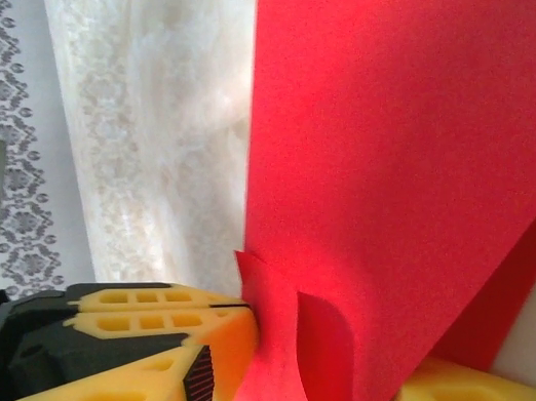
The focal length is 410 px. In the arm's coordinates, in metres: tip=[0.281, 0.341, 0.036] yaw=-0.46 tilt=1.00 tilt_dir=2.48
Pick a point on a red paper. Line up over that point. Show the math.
Red paper: pixel (432, 96)
Spot straight below the gripper: (362, 333)
Gap right in the picture ≈ 0.011 m
Gap up in the picture ≈ 0.059 m
Picture right, in the arm's axes = (cos(yaw), sin(yaw)) = (cos(-0.46), sin(-0.46)) = (0.896, -0.444)
Picture up, in the arm's axes = (-sin(yaw), cos(yaw)) = (0.444, 0.896)
Move = gap right * picture right + gap up * picture up = 0.011 * (0.896, -0.444) + 0.059 * (0.444, 0.896) = (0.036, 0.048) m
New position = tip + move = (0.281, 0.341) + (0.036, 0.048) = (0.317, 0.389) m
Length of the move = sqrt(0.036^2 + 0.048^2) = 0.060 m
Lined up before moving (within 0.02 m)? 0.060 >= 0.02, so no
